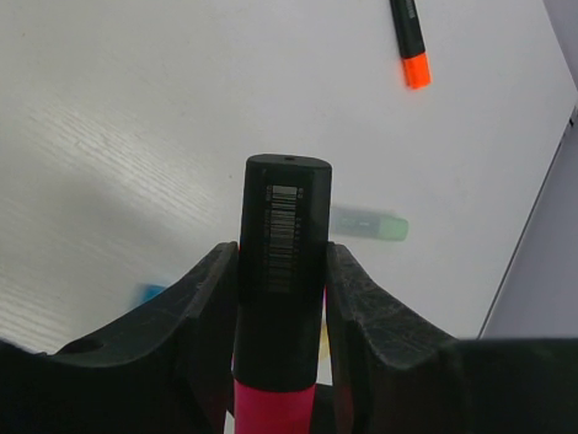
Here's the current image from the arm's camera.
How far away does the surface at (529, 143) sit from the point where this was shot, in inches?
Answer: The z-distance from the camera to the surface at (529, 143) is 25.9 inches.
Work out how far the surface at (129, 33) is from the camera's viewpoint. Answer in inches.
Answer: The surface at (129, 33) appears at a camera distance of 11.8 inches.
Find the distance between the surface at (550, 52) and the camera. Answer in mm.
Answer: The distance between the lens and the surface at (550, 52) is 649 millimeters.
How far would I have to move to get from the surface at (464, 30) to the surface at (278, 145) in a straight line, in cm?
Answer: As the crow flies, the surface at (464, 30) to the surface at (278, 145) is 27.9 centimeters.
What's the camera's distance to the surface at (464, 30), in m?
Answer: The distance between the lens and the surface at (464, 30) is 0.515 meters.
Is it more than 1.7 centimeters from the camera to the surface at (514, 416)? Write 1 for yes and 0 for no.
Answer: 1
